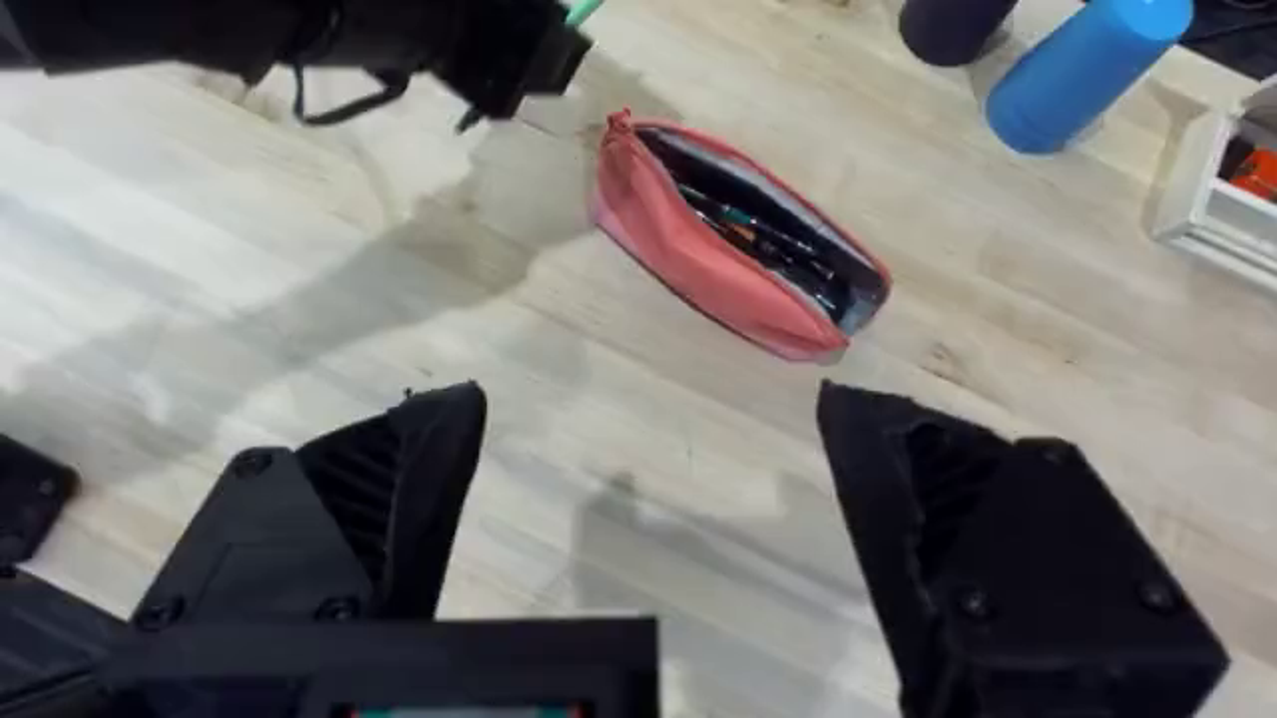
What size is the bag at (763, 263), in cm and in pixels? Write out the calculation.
Actual size ≈ 22.2 cm
Endpoints: (602, 142), (853, 330)
Size in the image = √((853 − 602)² + (330 − 142)²) = 314 px
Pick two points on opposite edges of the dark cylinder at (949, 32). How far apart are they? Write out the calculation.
Actual size ≈ 7.0 cm
Endpoints: (900, 32), (992, 32)
Size in the image = 992 − 900 = 92 px
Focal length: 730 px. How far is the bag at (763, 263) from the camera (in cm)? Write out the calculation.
Distance from the camera = focal length × actual size ÷ size in the image = 730 × 22.2 ÷ 314 = 51.6 cm
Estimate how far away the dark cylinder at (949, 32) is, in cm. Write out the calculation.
Distance from the camera = focal length × actual size ÷ size in the image = 730 × 7.0 ÷ 92 = 55.5 cm
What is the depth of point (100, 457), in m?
0.517
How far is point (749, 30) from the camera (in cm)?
60.5
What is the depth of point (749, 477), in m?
0.539
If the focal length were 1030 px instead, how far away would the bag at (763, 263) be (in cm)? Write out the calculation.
Distance from the camera = focal length × actual size ÷ size in the image = 1030 × 22.2 ÷ 314 = 72.8 cm
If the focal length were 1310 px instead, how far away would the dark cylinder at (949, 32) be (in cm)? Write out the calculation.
Distance from the camera = focal length × actual size ÷ size in the image = 1310 × 7.0 ÷ 92 = 99.7 cm
